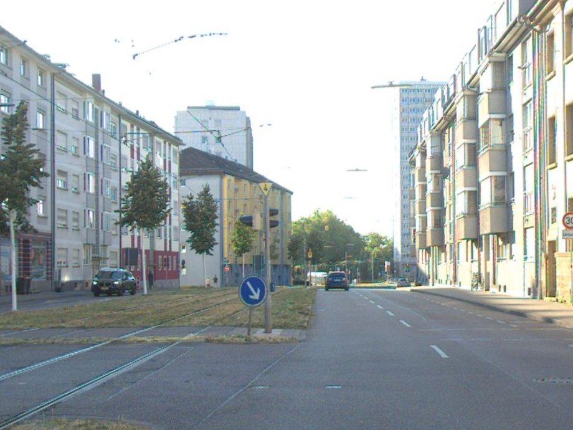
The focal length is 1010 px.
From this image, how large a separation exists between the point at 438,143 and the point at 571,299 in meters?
42.6

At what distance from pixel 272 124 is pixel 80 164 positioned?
50796 millimetres

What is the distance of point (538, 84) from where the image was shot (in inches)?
1662

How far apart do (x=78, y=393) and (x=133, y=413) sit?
1.85 meters

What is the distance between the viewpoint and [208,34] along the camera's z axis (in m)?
20.2

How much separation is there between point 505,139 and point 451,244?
79.7ft

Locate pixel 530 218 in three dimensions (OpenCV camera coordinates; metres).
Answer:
(10.86, 0.15, 44.06)

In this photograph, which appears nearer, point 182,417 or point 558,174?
point 182,417

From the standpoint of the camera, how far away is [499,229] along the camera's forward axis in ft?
163

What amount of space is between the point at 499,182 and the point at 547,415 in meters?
40.7

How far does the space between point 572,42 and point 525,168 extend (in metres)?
8.91

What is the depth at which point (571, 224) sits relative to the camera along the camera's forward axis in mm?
35465

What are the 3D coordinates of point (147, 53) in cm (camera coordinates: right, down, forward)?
(-275, -304, 2037)

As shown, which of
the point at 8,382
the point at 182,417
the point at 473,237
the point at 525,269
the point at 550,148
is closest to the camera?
the point at 182,417

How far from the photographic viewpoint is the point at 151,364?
616 inches

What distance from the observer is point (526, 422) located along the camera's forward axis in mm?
9712

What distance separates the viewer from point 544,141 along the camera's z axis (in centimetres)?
4162

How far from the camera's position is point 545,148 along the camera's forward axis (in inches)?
1637

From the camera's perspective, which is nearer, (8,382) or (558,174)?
(8,382)

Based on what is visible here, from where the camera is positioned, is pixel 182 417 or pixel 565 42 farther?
pixel 565 42

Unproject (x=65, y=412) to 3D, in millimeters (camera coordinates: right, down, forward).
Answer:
(-2242, 1913, 10367)

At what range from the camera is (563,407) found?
35.5ft

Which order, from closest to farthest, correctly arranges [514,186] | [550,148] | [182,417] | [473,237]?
[182,417] → [550,148] → [514,186] → [473,237]
